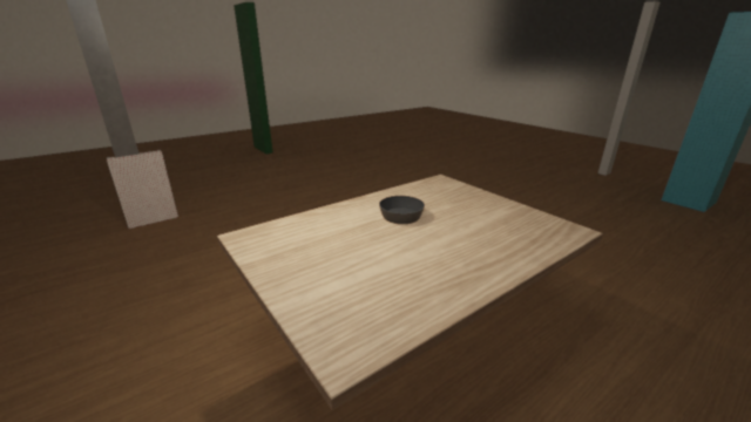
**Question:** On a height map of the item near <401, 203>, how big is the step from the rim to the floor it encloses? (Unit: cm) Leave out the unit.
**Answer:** 4.0

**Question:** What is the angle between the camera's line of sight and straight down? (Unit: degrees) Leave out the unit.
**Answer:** 65

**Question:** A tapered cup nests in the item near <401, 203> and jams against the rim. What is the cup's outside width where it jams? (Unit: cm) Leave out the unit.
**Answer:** 13.8

